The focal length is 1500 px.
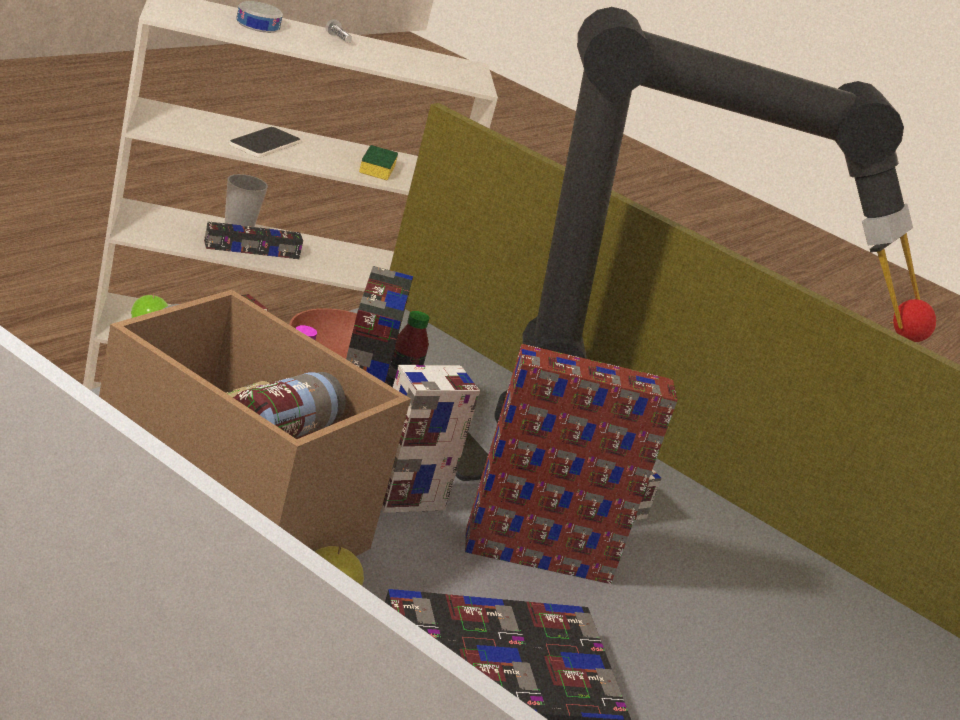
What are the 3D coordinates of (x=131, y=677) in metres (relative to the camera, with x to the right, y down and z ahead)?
(-0.308, 0.280, 1.328)

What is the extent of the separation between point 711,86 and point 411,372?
560 millimetres

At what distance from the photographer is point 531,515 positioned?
1.89 metres

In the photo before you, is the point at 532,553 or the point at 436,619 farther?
the point at 532,553

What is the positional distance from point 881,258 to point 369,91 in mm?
4449

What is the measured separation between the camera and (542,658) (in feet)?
5.58

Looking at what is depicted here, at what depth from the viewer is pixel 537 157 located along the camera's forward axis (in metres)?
2.28

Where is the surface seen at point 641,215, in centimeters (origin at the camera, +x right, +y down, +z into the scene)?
(23.5, -21.0, 218.8)

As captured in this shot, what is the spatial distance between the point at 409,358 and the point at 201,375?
0.36m

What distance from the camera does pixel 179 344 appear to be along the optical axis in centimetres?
185.8

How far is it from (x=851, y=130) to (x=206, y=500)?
1218 mm

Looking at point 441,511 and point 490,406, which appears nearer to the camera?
point 441,511

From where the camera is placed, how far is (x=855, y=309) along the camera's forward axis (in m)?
5.55

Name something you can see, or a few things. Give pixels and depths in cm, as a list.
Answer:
- jar [298, 402]: 173.1 cm

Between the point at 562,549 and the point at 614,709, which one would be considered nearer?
the point at 614,709

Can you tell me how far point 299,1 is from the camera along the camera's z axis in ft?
21.79

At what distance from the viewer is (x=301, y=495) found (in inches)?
66.03

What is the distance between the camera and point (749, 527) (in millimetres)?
2158
